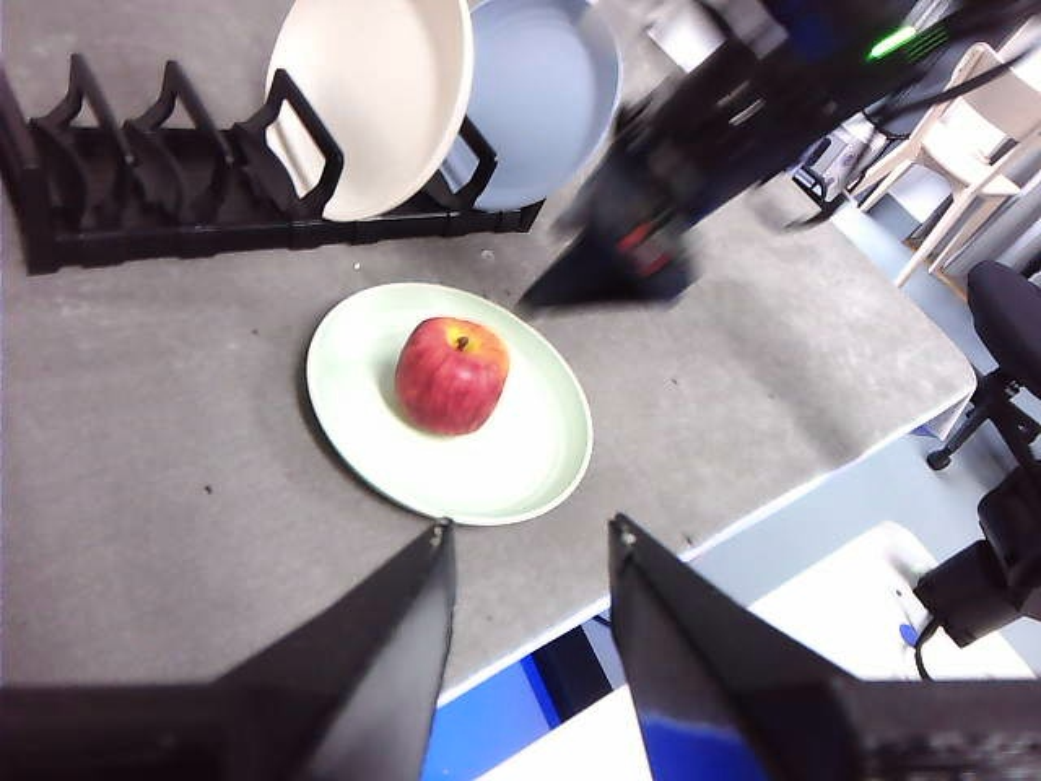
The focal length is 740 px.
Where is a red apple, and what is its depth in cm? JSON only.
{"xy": [451, 375], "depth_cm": 44.1}
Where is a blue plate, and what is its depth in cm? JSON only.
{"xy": [545, 91], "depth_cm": 63.3}
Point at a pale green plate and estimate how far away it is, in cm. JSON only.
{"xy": [529, 454], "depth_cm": 50.7}
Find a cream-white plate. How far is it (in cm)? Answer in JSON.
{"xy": [365, 98], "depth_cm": 55.3}
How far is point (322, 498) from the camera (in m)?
0.427
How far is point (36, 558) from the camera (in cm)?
34.4
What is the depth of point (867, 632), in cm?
55.2
